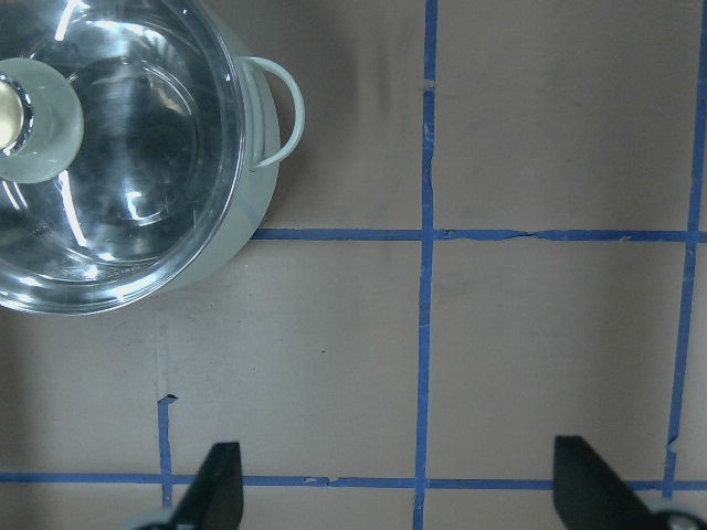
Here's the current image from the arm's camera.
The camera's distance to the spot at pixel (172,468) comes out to 491 mm.
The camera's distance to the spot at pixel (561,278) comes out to 461 mm.
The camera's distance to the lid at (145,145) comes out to 410 mm.
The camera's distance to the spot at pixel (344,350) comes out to 473 mm.
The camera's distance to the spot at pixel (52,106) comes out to 277 mm.
